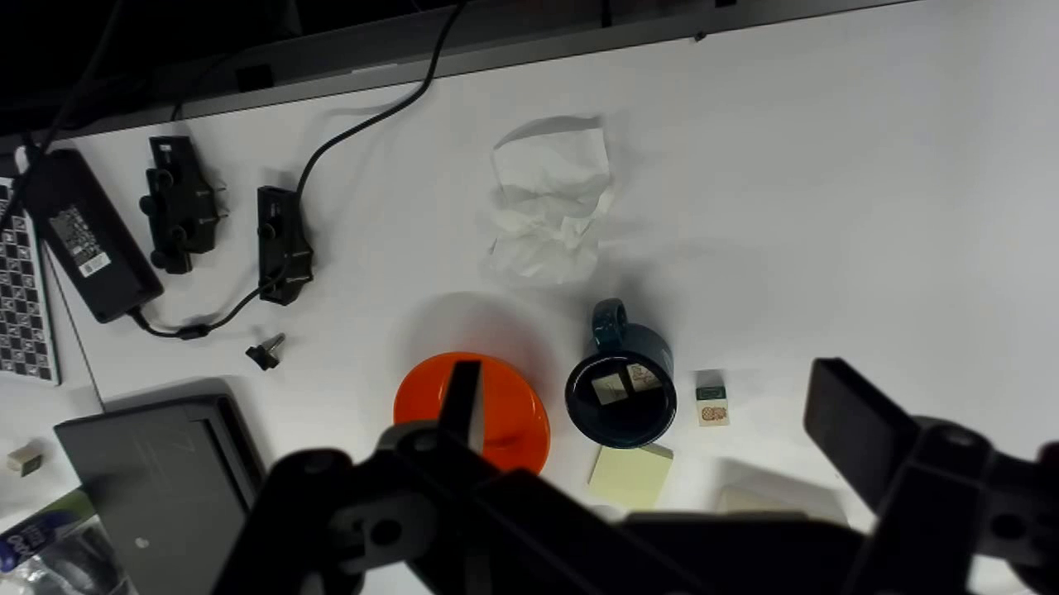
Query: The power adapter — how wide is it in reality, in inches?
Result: 3.6 inches
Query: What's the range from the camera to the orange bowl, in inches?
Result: 25.6 inches
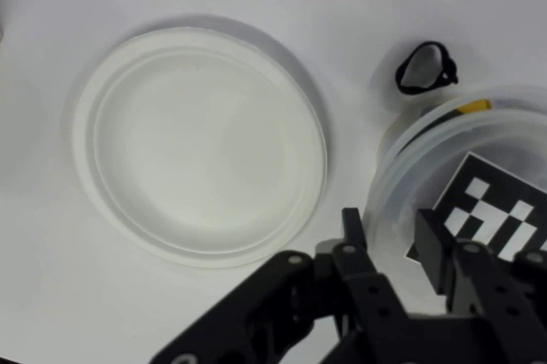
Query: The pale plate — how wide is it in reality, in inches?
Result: 5.8 inches
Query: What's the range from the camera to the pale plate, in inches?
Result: 8.9 inches
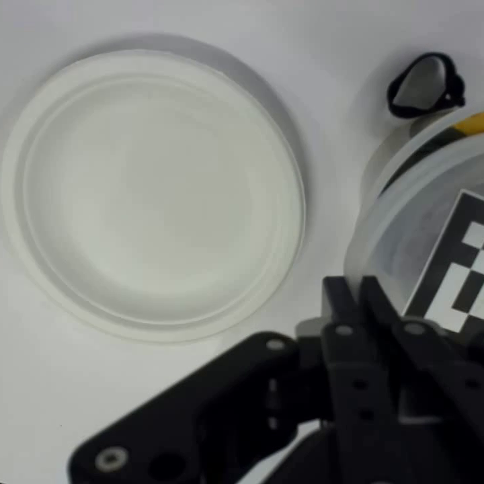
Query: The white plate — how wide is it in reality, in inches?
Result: 5.8 inches
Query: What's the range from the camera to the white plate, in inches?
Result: 9.7 inches
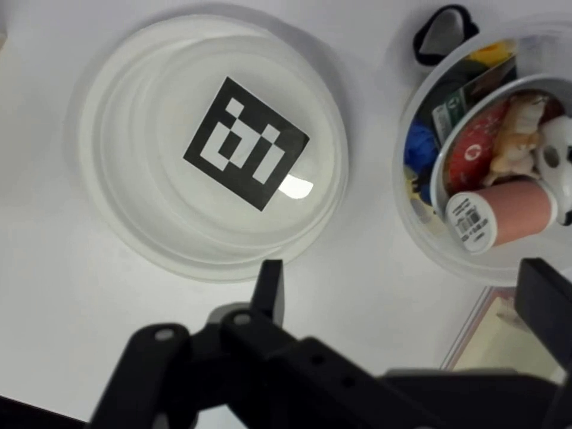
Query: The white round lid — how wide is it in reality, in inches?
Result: 5.8 inches
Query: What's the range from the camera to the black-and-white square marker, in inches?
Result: 9.6 inches
